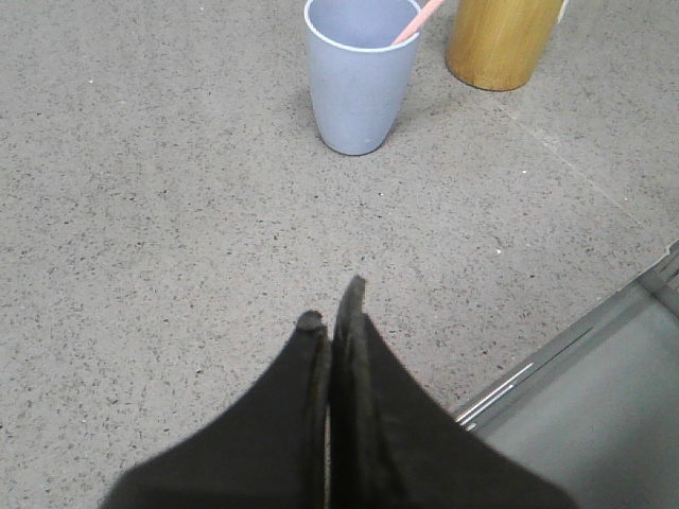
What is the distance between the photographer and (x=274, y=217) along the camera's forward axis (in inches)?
14.66

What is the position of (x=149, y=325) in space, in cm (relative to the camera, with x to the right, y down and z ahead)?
(-11.7, 5.8, 32.0)

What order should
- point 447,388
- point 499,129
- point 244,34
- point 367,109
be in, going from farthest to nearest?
point 244,34 > point 499,129 > point 367,109 > point 447,388

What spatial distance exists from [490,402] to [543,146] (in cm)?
22.4

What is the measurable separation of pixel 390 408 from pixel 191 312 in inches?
10.70

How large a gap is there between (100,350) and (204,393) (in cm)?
6.9

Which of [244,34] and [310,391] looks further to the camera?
[244,34]

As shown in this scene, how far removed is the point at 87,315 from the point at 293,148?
0.19 metres

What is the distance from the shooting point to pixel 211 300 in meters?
0.33

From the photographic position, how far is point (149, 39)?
487 mm

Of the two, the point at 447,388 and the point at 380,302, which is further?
the point at 380,302

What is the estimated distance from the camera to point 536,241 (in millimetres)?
372

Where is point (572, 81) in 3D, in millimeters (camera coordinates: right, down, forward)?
(213, -138, 482)

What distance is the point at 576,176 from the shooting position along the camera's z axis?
41.1cm

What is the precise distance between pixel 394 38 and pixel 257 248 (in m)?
0.18

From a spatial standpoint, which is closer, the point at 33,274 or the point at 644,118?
the point at 33,274

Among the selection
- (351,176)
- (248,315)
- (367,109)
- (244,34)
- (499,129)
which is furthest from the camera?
(244,34)

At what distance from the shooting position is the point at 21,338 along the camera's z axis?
311 mm

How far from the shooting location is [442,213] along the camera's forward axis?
38.3 centimetres

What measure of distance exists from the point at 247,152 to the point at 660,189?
32.3cm

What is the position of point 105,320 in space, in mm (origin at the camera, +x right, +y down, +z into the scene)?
(-143, 55, 320)

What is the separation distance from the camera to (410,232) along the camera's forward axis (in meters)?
0.37

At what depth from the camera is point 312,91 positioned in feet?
1.25
